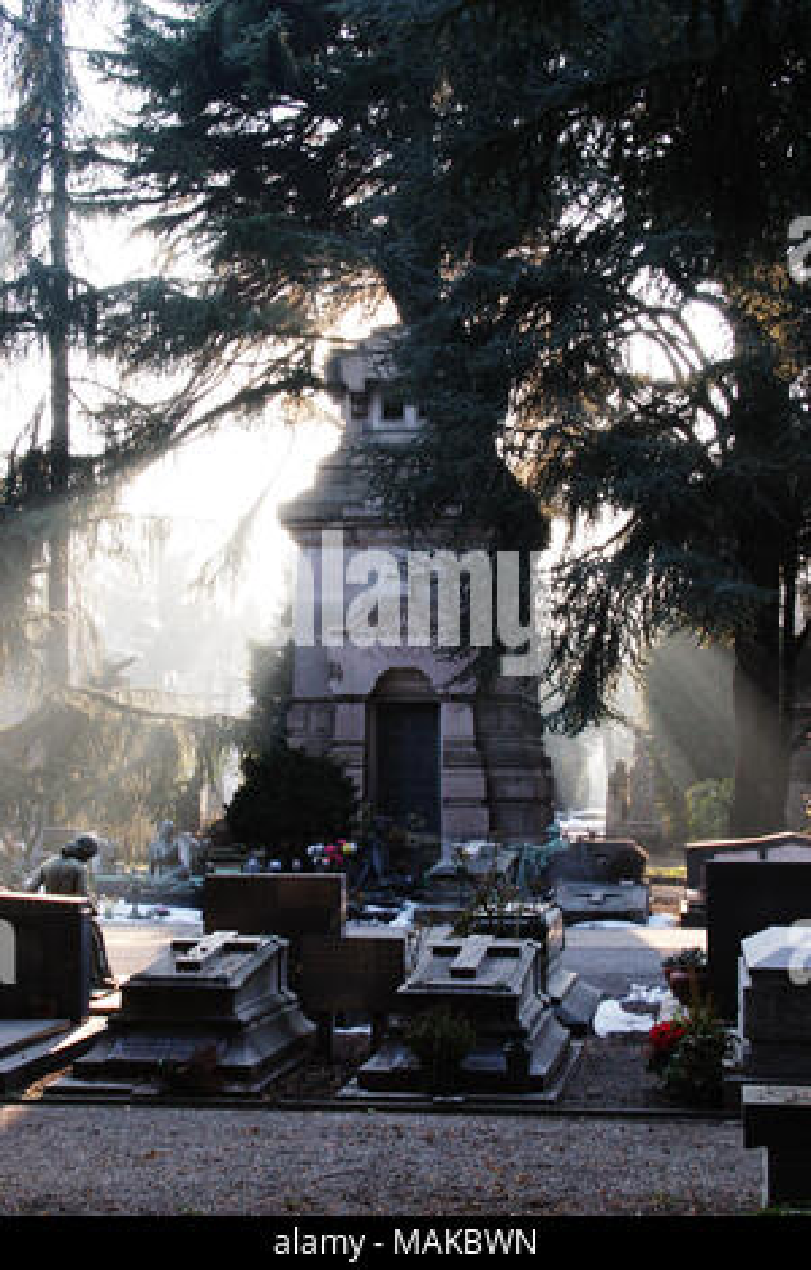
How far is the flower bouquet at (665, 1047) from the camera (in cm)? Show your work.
Edge pixels: (678, 1018), (650, 1071)
Real span ≈ 34.0 cm
Apparent span = sqrt((678 - 650)^2 + (1071 - 1018)^2) = 60 px
Focal length ≈ 1570 px
Distance from the camera = focal length * real span / apparent span = 1570 * 34.0 / 60 = 889.7 cm
